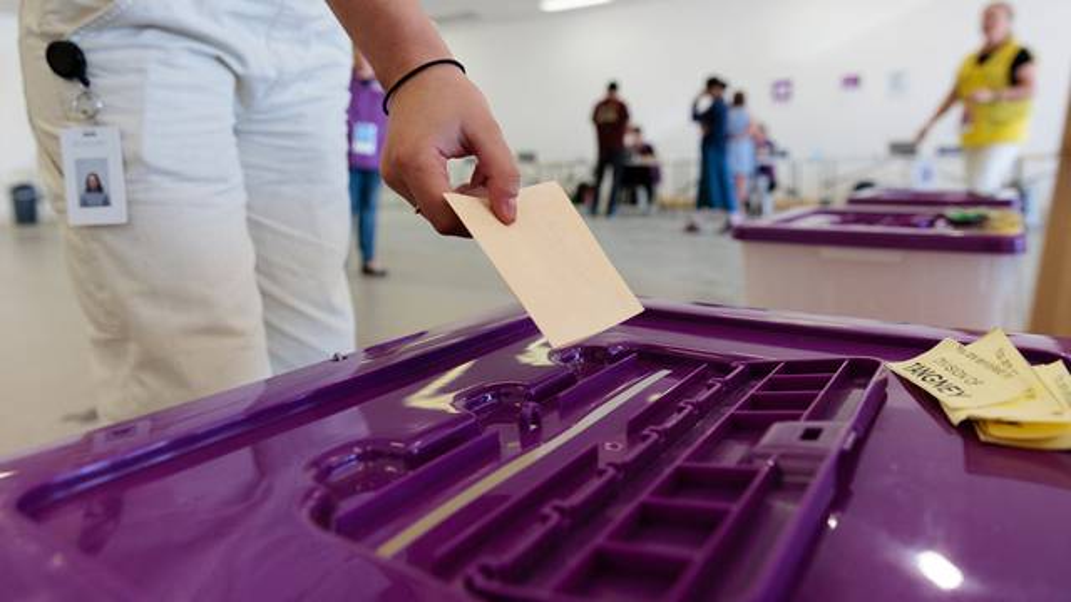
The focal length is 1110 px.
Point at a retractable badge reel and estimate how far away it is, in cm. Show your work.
Pixel: (87, 147)
Edges: (66, 40), (104, 224)
Apparent size = √((104 - 66)² + (224 - 40)²) = 188 px
Real size ≈ 14.9 cm
Depth = focal length × real size / apparent size = 1110 × 14.9 / 188 = 88.0 cm
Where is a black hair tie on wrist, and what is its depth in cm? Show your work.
Pixel: (415, 74)
Edges: (384, 97), (454, 59)
Apparent size = √((454 - 384)² + (97 - 59)²) = 80 px
Real size ≈ 5.5 cm
Depth = focal length × real size / apparent size = 1110 × 5.5 / 80 = 76.3 cm
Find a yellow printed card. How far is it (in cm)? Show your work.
Pixel: (961, 377)
Edges: (889, 363), (1030, 392)
Apparent size = √((1030 - 889)² + (392 - 363)²) = 144 px
Real size ≈ 9.2 cm
Depth = focal length × real size / apparent size = 1110 × 9.2 / 144 = 70.9 cm
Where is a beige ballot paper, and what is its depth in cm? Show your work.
Pixel: (551, 263)
Edges: (447, 193), (614, 325)
Apparent size = √((614 - 447)² + (325 - 193)²) = 213 px
Real size ≈ 13.4 cm
Depth = focal length × real size / apparent size = 1110 × 13.4 / 213 = 69.8 cm
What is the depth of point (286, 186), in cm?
104.5
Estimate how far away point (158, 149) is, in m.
0.889
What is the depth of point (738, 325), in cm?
86.7
